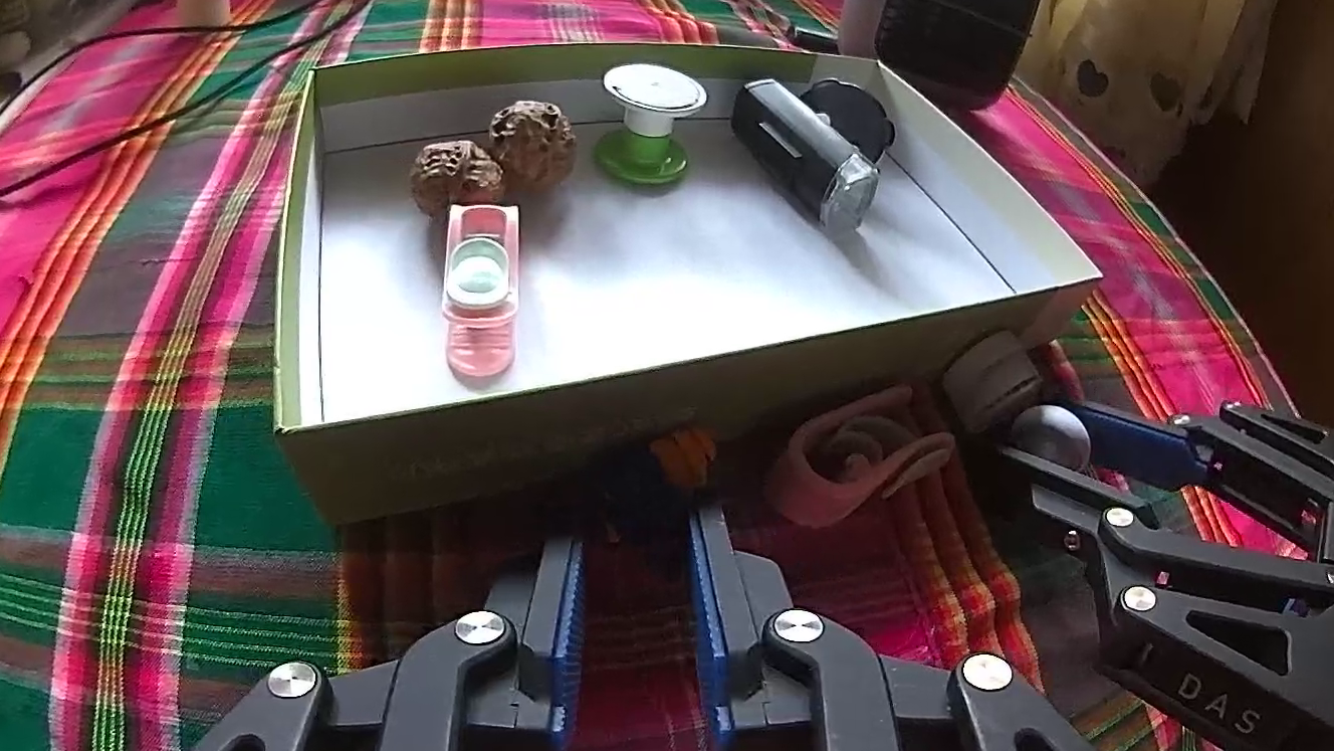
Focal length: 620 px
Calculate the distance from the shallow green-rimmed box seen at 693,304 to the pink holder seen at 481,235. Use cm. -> 6.2 centimetres
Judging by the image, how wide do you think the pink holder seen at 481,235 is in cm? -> 1.7 centimetres
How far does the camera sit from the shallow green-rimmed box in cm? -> 17.5 centimetres
